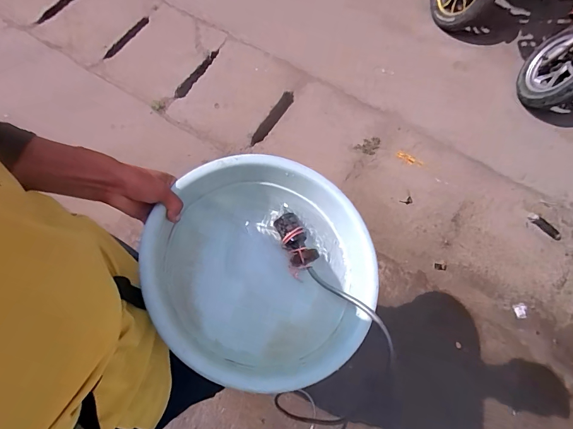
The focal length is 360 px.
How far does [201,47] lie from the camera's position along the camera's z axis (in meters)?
1.81

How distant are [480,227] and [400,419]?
0.83 metres

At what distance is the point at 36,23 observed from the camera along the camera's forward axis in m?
1.83

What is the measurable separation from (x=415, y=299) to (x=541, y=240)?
584 mm

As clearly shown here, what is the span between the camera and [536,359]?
1322mm

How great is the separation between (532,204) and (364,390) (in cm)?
106.6

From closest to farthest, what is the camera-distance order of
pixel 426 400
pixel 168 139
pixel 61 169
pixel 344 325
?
pixel 61 169
pixel 344 325
pixel 426 400
pixel 168 139

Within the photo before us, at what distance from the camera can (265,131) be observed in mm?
1704

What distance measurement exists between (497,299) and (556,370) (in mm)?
294

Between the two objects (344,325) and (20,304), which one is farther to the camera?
(344,325)

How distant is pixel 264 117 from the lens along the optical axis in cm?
175.5

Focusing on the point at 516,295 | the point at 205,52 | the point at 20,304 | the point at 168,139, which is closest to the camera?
the point at 20,304

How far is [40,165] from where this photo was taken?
1.513 feet

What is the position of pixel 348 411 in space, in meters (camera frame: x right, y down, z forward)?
(0.218, 0.692, 1.263)

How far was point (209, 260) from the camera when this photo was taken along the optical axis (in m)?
0.66

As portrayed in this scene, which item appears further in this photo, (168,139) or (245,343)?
(168,139)

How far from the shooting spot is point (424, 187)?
158.0cm

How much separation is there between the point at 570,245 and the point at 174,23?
208.5cm

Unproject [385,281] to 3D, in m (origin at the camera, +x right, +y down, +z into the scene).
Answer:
(0.397, 0.268, 1.436)

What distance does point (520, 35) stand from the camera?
1.88 meters

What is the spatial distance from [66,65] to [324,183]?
1.73 m

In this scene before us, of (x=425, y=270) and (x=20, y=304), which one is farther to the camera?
(x=425, y=270)

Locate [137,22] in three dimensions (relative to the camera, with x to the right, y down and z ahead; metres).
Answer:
(-0.757, -0.974, 1.824)
